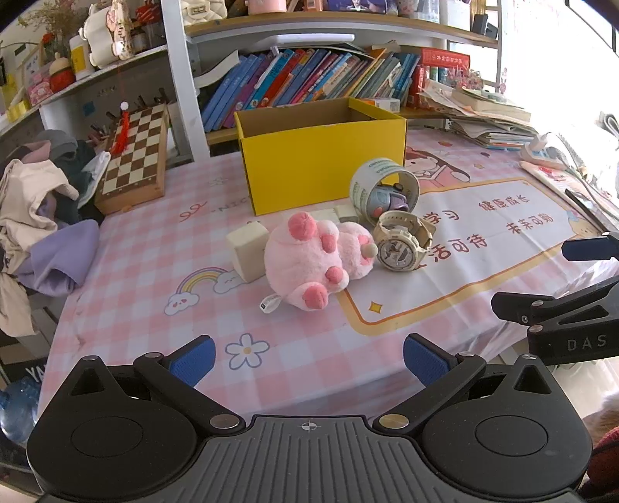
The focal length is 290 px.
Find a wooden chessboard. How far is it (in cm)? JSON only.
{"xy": [135, 151], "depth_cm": 48.5}
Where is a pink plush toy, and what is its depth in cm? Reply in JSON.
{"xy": [317, 259], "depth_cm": 24.0}
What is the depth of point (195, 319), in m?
0.28
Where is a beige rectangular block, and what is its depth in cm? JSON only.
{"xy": [249, 254], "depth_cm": 28.8}
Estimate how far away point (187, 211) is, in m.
0.44
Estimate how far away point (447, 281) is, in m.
0.29
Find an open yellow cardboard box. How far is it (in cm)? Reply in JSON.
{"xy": [320, 163], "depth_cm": 37.4}
